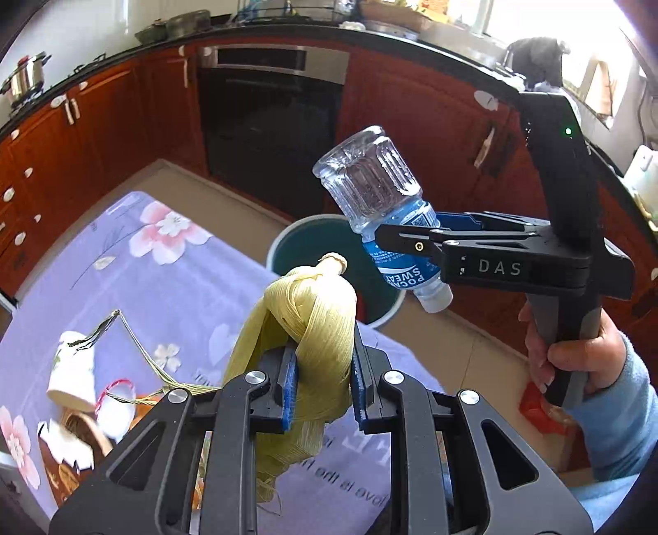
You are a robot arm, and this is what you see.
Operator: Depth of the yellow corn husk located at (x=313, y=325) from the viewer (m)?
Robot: around 0.088 metres
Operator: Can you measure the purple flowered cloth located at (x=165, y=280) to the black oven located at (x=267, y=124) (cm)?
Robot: around 59.9 centimetres
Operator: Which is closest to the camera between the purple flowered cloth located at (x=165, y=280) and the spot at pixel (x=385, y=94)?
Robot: the purple flowered cloth located at (x=165, y=280)
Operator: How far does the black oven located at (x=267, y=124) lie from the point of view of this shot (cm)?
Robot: around 67.6 centimetres
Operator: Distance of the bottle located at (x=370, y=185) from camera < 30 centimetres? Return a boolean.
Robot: true
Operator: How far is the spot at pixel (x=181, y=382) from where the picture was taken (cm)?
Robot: around 22.2 centimetres
